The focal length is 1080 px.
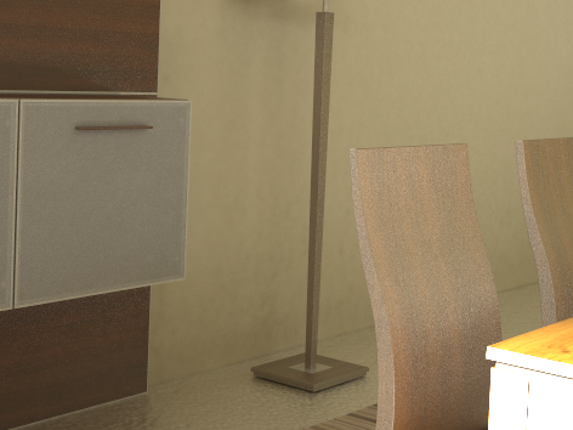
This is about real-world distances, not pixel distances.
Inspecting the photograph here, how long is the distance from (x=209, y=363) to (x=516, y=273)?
2.27 metres

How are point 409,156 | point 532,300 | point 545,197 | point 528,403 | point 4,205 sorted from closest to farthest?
1. point 528,403
2. point 409,156
3. point 545,197
4. point 4,205
5. point 532,300

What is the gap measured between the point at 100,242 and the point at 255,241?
3.67 ft

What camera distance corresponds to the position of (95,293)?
10.6 feet

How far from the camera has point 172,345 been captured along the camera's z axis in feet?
13.2

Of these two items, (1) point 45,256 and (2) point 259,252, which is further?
(2) point 259,252

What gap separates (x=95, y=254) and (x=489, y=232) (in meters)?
2.84

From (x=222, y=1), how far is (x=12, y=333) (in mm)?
1387

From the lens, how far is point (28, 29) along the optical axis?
3.36 metres

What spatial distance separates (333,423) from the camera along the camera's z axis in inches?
141

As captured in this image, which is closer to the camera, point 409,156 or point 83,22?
point 409,156

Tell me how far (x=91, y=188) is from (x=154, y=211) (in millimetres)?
252

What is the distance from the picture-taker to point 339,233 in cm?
465

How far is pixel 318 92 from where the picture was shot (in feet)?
13.0

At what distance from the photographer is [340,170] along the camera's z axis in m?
4.61

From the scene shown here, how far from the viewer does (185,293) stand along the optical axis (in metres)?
4.03

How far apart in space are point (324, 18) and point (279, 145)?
611 millimetres

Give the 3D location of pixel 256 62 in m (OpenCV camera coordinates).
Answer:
(-0.11, -0.59, 4.16)

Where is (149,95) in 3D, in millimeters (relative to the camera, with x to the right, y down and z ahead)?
(-463, -411, 3740)

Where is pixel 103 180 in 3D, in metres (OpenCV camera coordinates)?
(-0.52, -0.10, 3.21)

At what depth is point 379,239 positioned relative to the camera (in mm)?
1885

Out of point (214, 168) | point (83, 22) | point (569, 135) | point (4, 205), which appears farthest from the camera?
point (569, 135)
